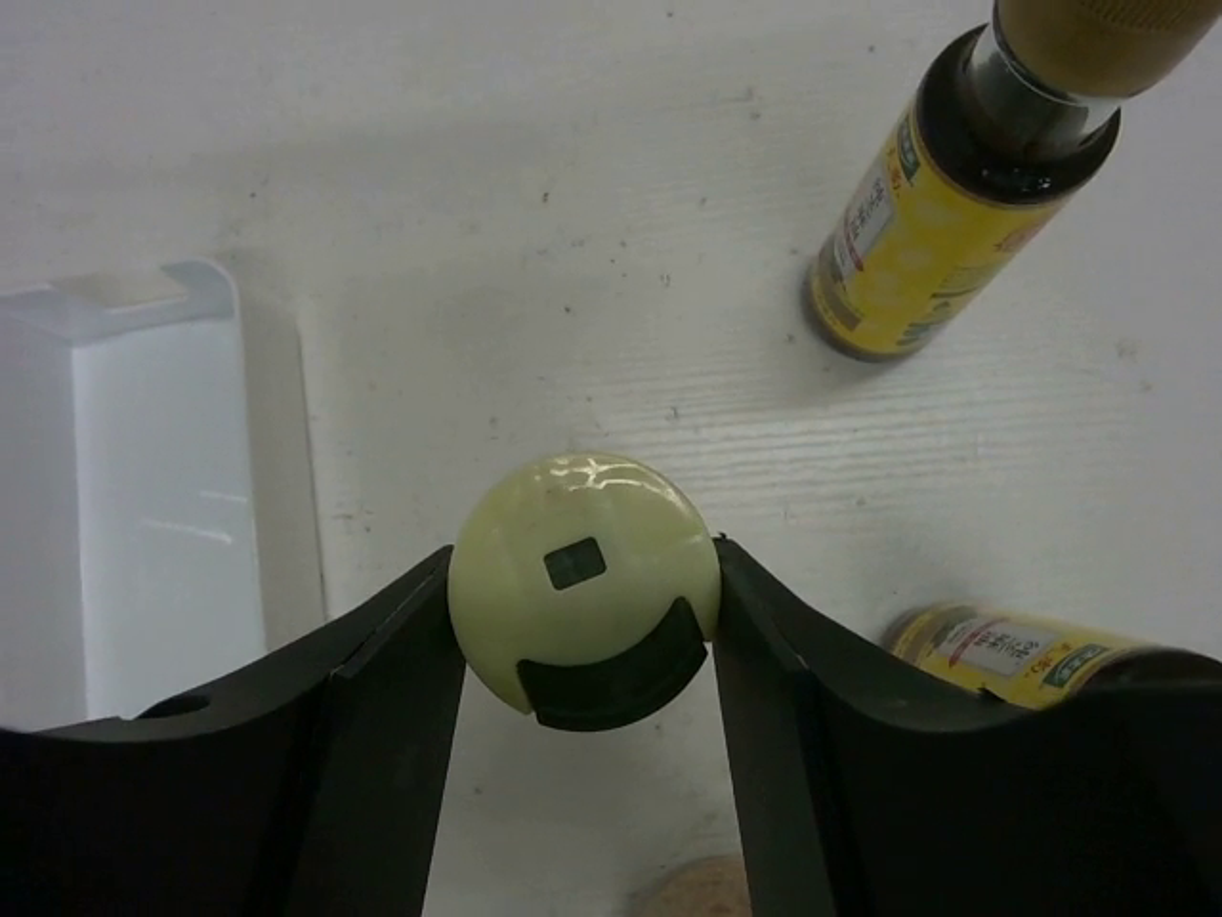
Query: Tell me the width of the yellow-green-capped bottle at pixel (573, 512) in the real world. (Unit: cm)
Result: 4.4 cm.
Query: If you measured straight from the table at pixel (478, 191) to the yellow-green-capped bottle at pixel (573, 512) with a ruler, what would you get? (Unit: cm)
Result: 17.5 cm.
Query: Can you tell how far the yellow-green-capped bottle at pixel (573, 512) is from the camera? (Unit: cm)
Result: 11.9 cm.
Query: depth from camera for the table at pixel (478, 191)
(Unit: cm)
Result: 25.6 cm.
